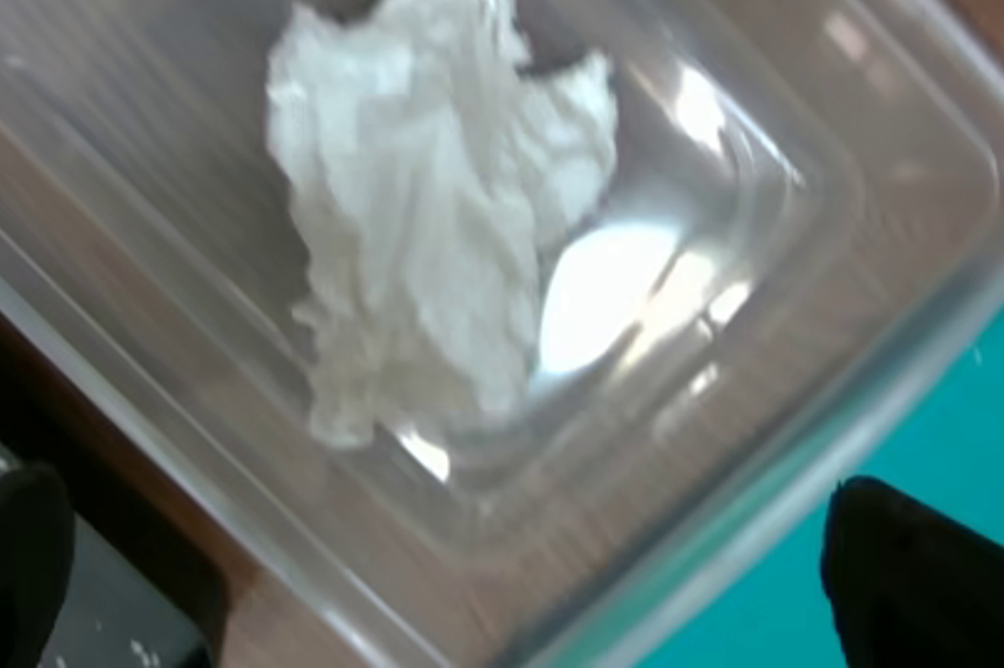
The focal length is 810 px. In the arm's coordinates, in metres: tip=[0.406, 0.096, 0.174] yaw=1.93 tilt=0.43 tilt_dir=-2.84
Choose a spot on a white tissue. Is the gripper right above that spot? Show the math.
White tissue: at (441, 152)
Spot straight below the gripper: (435, 332)
Error right in the image ≈ 0.002 m
Error up in the image ≈ 0.050 m
Image right, in the arm's axes = (cos(yaw), sin(yaw)) = (cos(1.93), sin(1.93)) = (-0.352, 0.936)
Image up, in the arm's axes = (-sin(yaw), cos(yaw)) = (-0.936, -0.352)
Move = error right × image right + error up × image up = 0.002 × (-0.352, 0.936) + 0.050 × (-0.936, -0.352) = (-0.048, -0.016) m
New position = tip + move = (0.406, 0.096) + (-0.048, -0.016) = (0.358, 0.080) m
Distance to move = √((-0.048)² + (-0.016)²) = 0.051 m
Lined up (within 0.02 m)? 0.051 ≥ 0.02, so no
